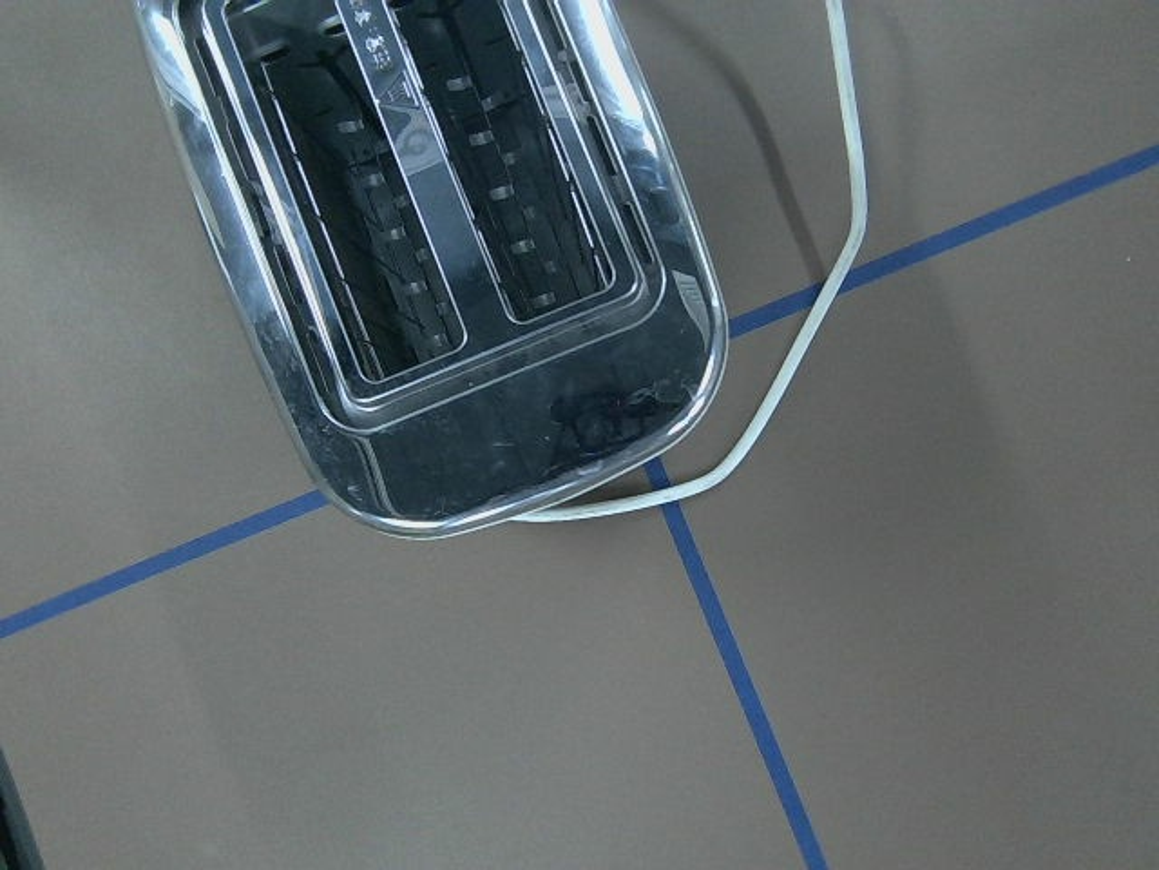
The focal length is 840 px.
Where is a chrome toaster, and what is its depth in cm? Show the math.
Location: (437, 236)
Endpoints: (233, 297), (670, 149)
Span in pixels = √((670 - 233)² + (297 - 149)²) = 461 px
Real span ≈ 15.4 cm
Depth = focal length × real span / span in pixels = 840 × 15.4 / 461 = 28.1 cm
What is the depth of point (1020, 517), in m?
0.440
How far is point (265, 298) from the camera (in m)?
0.280
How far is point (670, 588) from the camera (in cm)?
45.1
